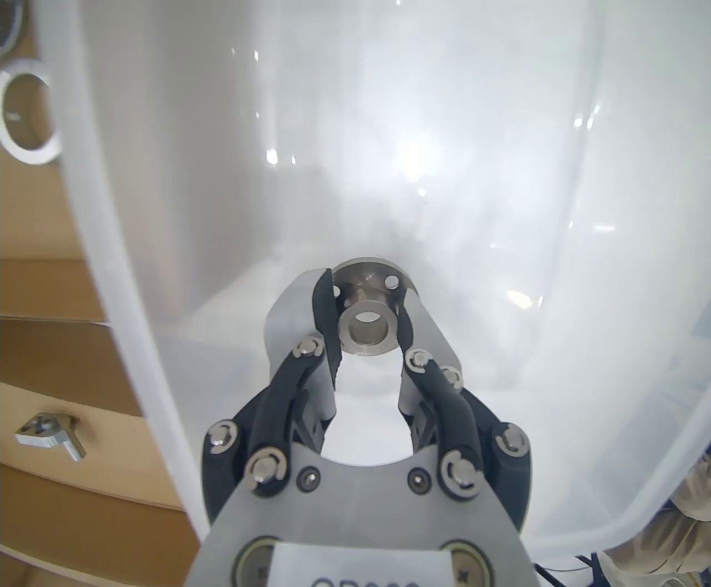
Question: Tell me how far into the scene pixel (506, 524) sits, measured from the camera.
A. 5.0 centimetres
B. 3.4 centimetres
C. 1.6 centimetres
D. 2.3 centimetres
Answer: A

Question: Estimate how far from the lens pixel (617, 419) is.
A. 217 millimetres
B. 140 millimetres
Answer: A

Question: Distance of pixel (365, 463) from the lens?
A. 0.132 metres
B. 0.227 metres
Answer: B

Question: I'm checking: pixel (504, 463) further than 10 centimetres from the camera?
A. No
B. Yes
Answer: A

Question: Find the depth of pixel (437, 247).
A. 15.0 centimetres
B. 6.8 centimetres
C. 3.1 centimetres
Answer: A

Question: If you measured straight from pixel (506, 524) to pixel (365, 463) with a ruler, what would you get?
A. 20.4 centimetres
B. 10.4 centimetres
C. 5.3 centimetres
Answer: A

